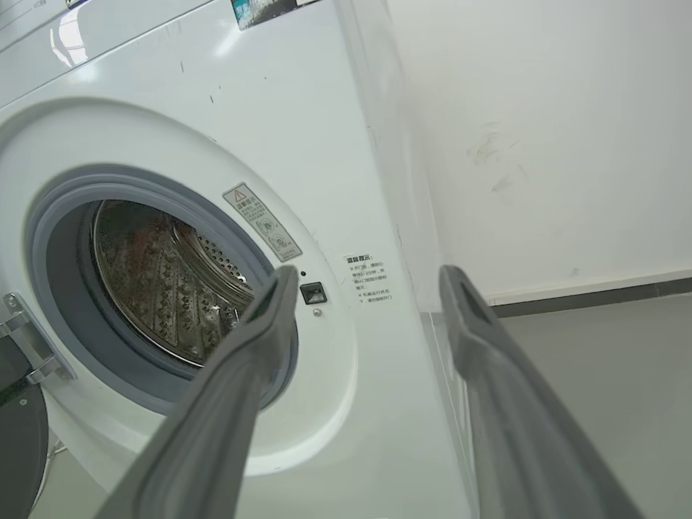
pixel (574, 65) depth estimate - 70.0 centimetres
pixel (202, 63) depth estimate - 26.5 centimetres
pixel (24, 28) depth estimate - 28.8 centimetres
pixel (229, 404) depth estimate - 7.0 centimetres
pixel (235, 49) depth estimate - 25.5 centimetres
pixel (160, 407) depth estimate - 50.1 centimetres
